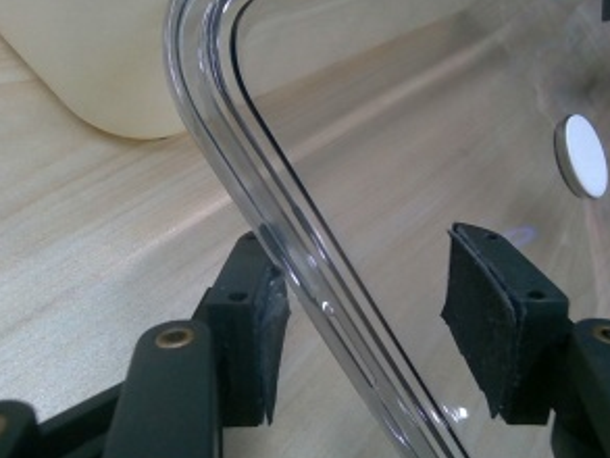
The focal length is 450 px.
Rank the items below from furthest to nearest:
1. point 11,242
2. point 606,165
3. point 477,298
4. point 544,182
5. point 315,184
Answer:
point 606,165 → point 544,182 → point 315,184 → point 11,242 → point 477,298

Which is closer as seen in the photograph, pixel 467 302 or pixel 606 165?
pixel 467 302

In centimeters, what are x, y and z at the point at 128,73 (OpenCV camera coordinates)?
(-4.8, -4.2, 12.4)

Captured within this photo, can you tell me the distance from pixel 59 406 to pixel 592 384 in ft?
0.364

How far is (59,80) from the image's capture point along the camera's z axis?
138mm

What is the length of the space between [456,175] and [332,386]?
11.3 centimetres

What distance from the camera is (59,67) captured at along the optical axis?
0.133 meters

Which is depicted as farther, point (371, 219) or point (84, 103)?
point (371, 219)

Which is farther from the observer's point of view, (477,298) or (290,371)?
(290,371)

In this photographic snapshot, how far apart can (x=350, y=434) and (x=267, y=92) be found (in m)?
0.121

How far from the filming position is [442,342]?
0.487 feet

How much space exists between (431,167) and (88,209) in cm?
13.5

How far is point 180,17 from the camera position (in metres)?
0.089

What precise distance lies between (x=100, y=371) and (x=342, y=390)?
67 mm

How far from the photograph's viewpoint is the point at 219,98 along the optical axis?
0.086 m

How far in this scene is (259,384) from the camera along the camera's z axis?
0.075 meters

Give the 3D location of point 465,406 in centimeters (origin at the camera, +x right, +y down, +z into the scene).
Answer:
(4.9, 5.5, 13.6)

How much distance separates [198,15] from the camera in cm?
8.9

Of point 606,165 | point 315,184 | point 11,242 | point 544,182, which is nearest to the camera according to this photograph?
point 11,242

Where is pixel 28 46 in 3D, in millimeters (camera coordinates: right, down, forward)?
(-83, -55, 139)

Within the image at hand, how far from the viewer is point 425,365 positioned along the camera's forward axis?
140 mm

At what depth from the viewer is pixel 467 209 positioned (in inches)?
7.50

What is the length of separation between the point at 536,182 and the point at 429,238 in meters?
0.090
